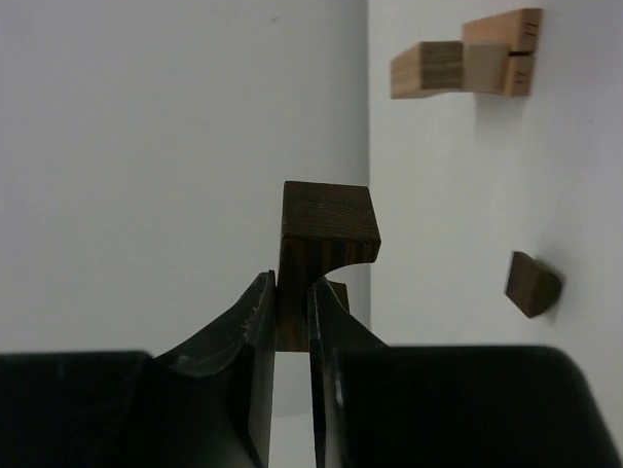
distance from camera to the dark brown notched block at (327,230) - 120mm
the spot at pixel (242,91) depth value - 662mm
closer to camera (the spot at pixel (131,241) vs the spot at pixel (301,323)) - the spot at pixel (301,323)
the spot at pixel (174,360) depth value - 72mm
the spot at pixel (307,21) camera distance - 647mm
the spot at pixel (287,420) vs the spot at pixel (579,174) farther - the spot at pixel (287,420)
